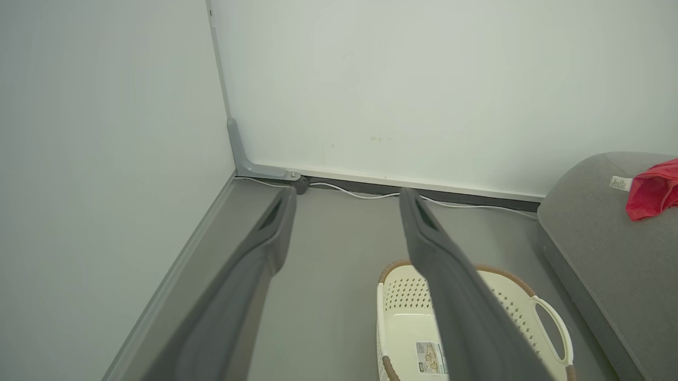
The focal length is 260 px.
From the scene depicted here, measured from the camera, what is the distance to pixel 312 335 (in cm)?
47.1

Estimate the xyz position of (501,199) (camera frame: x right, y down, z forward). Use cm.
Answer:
(49.7, 4.9, 77.9)

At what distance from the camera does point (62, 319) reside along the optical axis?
28.6cm

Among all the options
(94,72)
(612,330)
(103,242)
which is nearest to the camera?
(94,72)

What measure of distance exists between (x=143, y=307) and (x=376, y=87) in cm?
63.6

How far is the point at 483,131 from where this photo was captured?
66.7cm

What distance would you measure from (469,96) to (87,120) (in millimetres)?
707

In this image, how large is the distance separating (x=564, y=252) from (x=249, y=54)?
823 mm

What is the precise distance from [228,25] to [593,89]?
848 millimetres

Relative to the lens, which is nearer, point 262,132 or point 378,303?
point 378,303

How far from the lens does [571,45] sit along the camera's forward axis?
52.8cm

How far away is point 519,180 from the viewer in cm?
74.7

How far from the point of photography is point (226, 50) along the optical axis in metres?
0.581

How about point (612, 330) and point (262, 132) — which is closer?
point (612, 330)

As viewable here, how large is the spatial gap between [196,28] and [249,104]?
0.668 ft

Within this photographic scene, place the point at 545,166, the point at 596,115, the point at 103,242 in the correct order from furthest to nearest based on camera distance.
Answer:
the point at 545,166 > the point at 596,115 > the point at 103,242

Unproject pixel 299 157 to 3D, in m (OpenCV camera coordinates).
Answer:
(-0.112, -0.075, 0.751)

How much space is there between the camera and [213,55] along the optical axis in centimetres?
55.9

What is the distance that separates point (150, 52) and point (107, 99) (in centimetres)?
11.1

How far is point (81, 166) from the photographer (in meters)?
0.297

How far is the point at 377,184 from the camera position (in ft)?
2.567

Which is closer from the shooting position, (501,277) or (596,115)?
(501,277)

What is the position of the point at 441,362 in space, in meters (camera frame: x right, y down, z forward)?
(0.185, 0.320, 0.453)
